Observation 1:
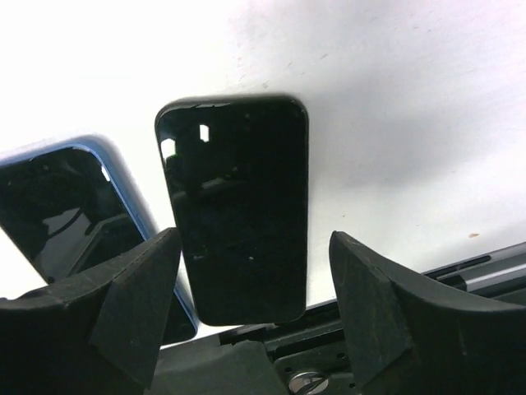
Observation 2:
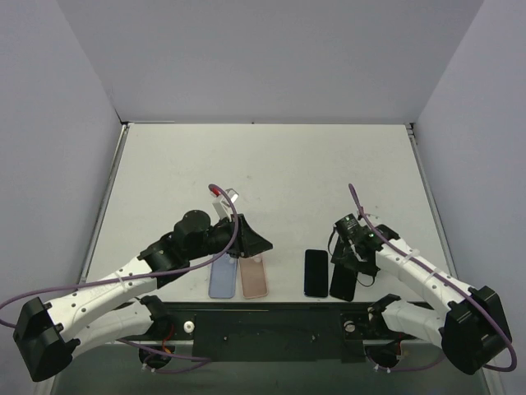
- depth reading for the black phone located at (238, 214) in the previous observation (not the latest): 17.3 cm
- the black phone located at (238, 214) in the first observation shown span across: 7.0 cm
